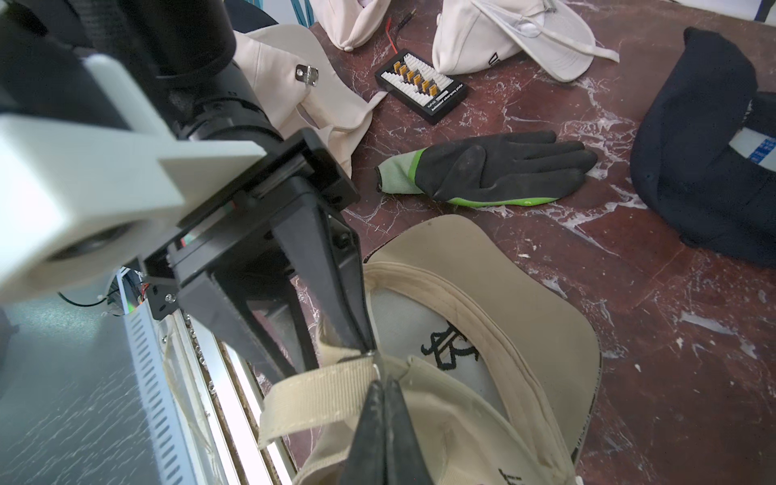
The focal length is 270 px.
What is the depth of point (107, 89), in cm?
6.2
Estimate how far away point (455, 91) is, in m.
0.38
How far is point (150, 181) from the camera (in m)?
0.06
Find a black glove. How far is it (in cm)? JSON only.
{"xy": [518, 169], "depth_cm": 31.3}
